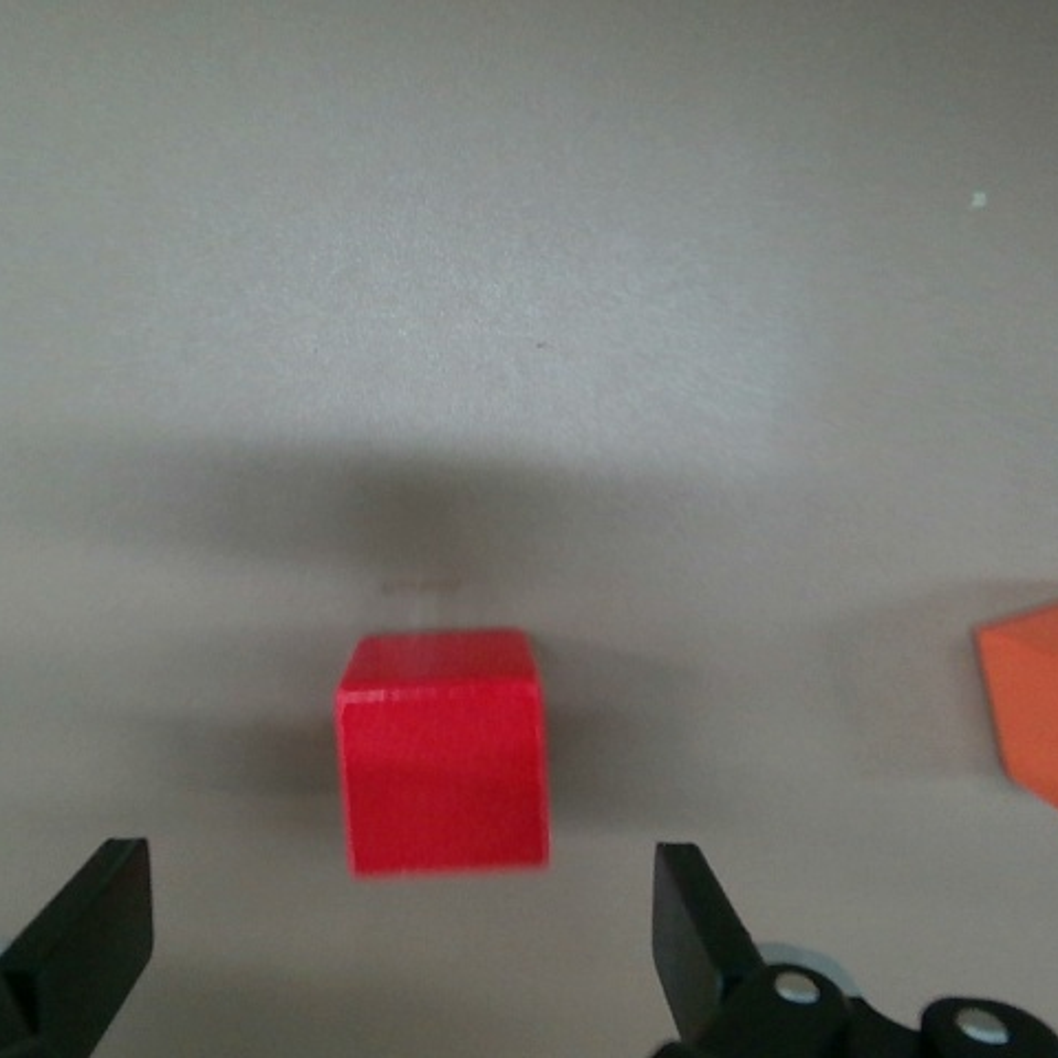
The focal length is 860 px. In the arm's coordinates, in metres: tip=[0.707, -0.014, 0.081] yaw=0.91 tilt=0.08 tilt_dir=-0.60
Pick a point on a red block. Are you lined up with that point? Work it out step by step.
Red block: pixel (441, 752)
Spot straight below the gripper: (415, 758)
Offset right in the picture ~ 0.007 m
Offset up in the picture ~ 0.001 m
Picture right, in the arm's axes = (cos(yaw), sin(yaw)) = (cos(0.91), sin(0.91)) = (0.614, 0.790)
Picture up, in the arm's axes = (-sin(yaw), cos(yaw)) = (-0.790, 0.614)
Move = offset right * picture right + offset up * picture up = 0.007 * (0.614, 0.790) + 0.001 * (-0.790, 0.614) = (0.004, 0.006) m
Goal = tip + move = (0.707, -0.014) + (0.004, 0.006) = (0.711, -0.008) m
Length of the move = sqrt(0.004**2 + 0.006**2) = 0.007 m
Lined up (within 0.02 m)? 0.007 < 0.02, so yes
